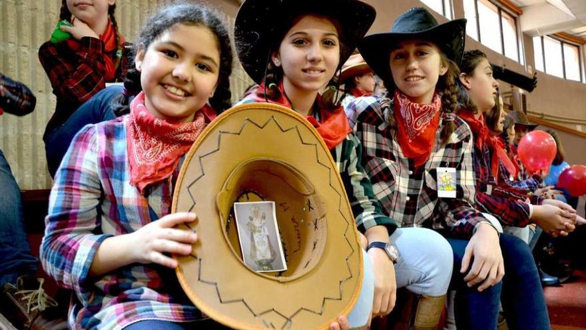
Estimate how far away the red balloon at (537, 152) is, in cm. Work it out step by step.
Edges: (536, 130), (536, 173)
Real span ≈ 27.2 cm
Apparent span = 173 - 130 = 43 px
Focal length ≈ 470 px
Distance from the camera = focal length × real span / apparent span = 470 × 27.2 / 43 = 297.3 cm
